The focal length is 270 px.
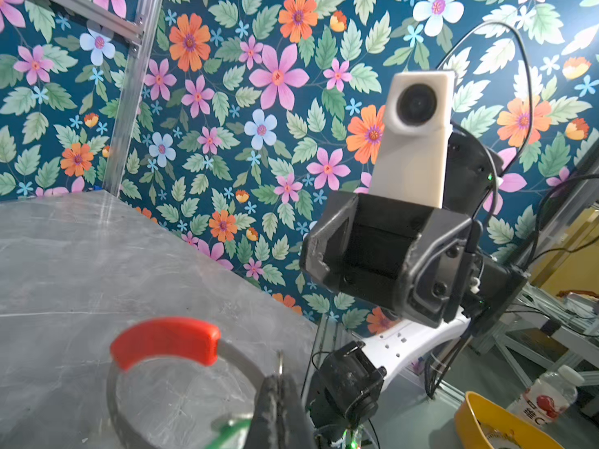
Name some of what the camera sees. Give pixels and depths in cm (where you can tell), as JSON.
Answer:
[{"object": "yellow bowl", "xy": [499, 436], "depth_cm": 61.0}, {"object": "bottle", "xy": [544, 399], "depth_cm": 65.5}, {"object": "green key", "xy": [222, 441]}]

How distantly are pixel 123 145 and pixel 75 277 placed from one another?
0.439m

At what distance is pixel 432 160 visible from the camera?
177mm

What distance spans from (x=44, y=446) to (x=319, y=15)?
79.4cm

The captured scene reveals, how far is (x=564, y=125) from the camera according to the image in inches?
22.15

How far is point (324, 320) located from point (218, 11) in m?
0.757

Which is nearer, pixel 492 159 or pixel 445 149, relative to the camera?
pixel 445 149

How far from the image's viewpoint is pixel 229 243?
2.547 ft

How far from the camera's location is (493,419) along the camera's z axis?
2.048 ft

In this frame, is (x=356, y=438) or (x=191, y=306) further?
(x=191, y=306)

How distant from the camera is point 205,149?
732 millimetres

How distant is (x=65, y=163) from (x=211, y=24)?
48.2 centimetres

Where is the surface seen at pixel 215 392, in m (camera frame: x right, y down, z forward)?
(-0.133, 0.247, 0.411)

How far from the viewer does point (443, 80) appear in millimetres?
161

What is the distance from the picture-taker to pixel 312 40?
62.2cm

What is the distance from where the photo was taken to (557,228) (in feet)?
1.897

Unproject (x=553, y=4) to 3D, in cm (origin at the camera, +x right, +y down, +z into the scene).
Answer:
(44.4, -35.9, 52.9)

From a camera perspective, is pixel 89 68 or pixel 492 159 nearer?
pixel 492 159
